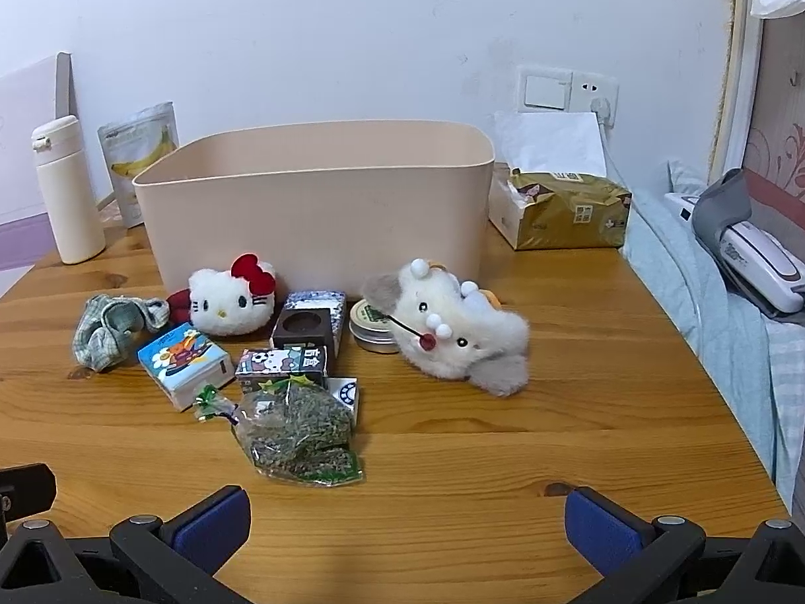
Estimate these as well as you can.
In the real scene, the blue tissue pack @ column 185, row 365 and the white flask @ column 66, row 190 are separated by 351 millimeters, point to point.
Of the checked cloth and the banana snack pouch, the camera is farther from the banana snack pouch.
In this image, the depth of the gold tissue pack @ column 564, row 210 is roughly 455 millimeters.
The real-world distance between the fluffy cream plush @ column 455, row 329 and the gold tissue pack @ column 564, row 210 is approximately 245 millimeters.
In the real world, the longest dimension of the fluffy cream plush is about 120 millimeters.
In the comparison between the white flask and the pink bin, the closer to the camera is the pink bin.
